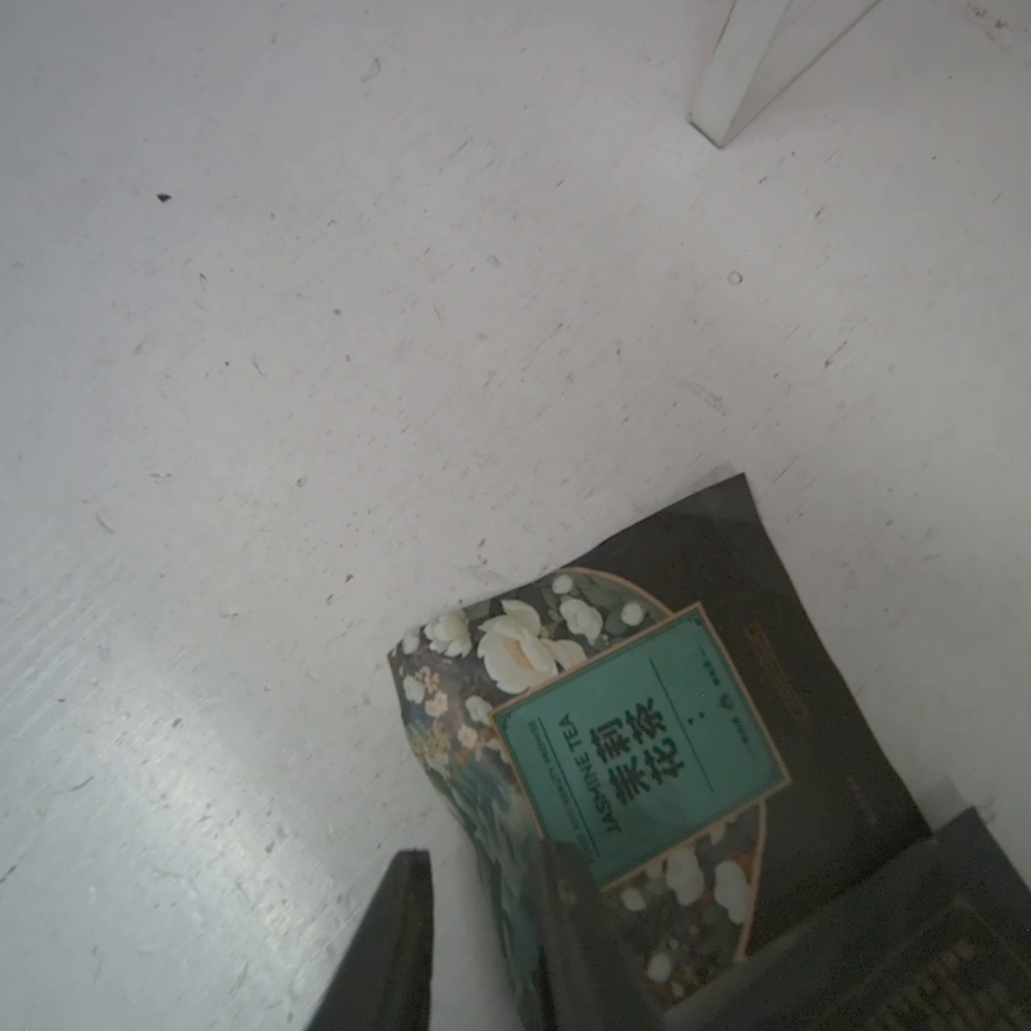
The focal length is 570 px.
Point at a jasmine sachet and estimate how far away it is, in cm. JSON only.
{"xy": [643, 740], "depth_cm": 11.7}
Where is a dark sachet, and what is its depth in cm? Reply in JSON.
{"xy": [936, 946], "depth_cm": 10.9}
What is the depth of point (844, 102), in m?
0.158
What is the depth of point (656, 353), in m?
0.139
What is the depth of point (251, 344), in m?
0.138
